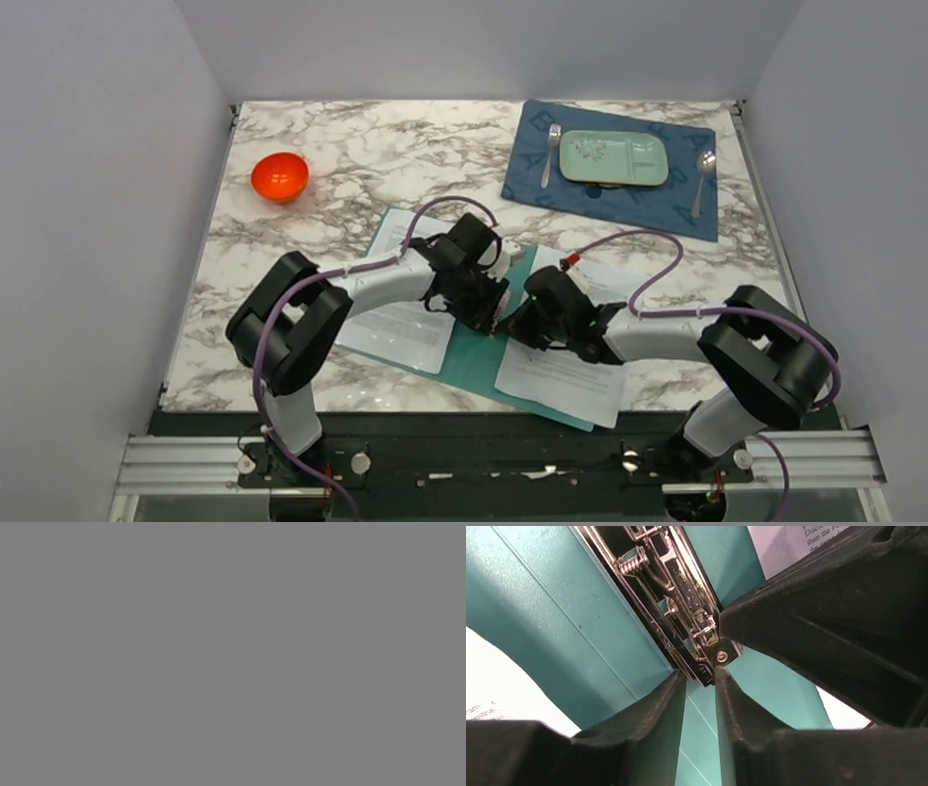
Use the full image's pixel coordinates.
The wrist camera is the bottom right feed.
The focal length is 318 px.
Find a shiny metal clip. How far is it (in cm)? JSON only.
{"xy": [659, 576], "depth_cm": 12.5}
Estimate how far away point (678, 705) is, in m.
0.136
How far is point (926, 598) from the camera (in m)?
0.085
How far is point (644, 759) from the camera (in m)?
0.077
